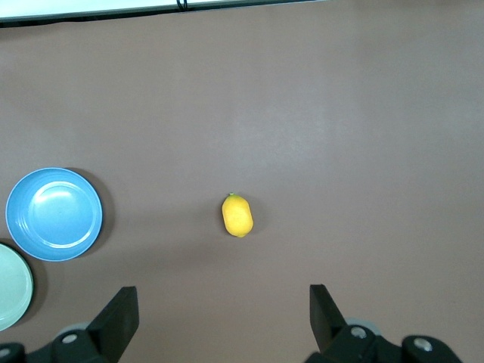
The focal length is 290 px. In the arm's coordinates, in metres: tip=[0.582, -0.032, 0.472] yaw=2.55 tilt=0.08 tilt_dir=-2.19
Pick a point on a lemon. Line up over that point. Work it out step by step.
Lemon: at (236, 209)
Going straight down, the gripper lands at: (235, 205)
Gap right in the picture ≈ 0.001 m
Gap up in the picture ≈ -0.008 m
Picture right, in the arm's axes = (cos(yaw), sin(yaw)) = (cos(2.55), sin(2.55)) = (-0.830, 0.558)
Picture up, in the arm's axes = (-sin(yaw), cos(yaw)) = (-0.558, -0.830)
Move = gap right × picture right + gap up × picture up = 0.001 × (-0.830, 0.558) + (-0.008) × (-0.558, -0.830) = (0.004, 0.007) m
Goal = tip + move = (0.582, -0.032) + (0.004, 0.007) = (0.586, -0.025) m
Distance to move = √(0.004² + 0.007²) = 0.008 m
Lined up to begin with (within 0.02 m)? 0.008 < 0.02, so yes
